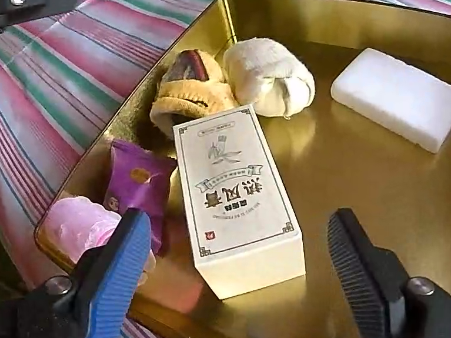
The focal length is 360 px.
pixel of the pink roll - 76,227
white rolled sock (x, y) - 269,77
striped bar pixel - no striped bar in this image
